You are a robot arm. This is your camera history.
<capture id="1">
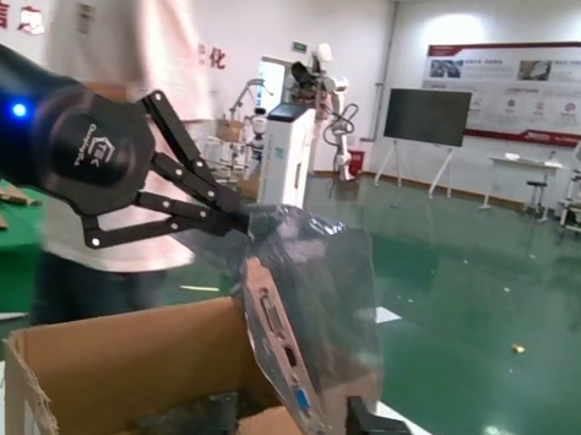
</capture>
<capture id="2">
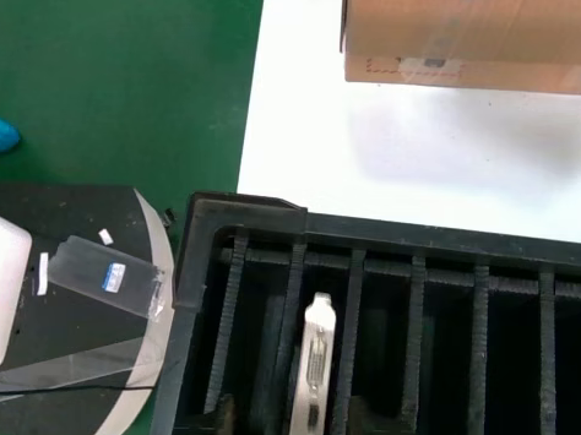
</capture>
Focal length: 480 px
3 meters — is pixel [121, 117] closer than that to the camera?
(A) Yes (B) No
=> (A) Yes
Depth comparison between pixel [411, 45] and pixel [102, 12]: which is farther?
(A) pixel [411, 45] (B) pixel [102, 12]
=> (B) pixel [102, 12]
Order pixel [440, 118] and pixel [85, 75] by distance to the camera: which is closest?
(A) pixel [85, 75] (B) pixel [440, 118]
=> (B) pixel [440, 118]
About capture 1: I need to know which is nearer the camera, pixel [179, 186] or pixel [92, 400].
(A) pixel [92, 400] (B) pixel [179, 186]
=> (B) pixel [179, 186]
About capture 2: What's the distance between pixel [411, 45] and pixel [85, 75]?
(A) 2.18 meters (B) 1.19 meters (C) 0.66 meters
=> (B) 1.19 meters
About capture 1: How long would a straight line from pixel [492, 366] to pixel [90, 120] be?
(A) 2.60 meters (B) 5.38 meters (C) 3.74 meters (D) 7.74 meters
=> (A) 2.60 meters
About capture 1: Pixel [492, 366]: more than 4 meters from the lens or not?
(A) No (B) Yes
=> (A) No
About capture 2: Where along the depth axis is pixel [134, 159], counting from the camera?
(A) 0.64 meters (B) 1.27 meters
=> (B) 1.27 meters
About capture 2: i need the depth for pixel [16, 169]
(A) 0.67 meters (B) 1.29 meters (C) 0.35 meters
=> (B) 1.29 meters
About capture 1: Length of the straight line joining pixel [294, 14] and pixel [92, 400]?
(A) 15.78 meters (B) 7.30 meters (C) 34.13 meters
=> (B) 7.30 meters
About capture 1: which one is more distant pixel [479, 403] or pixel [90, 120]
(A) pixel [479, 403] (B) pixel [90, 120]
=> (A) pixel [479, 403]
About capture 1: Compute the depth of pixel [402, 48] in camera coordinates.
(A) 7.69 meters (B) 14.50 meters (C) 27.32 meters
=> (A) 7.69 meters
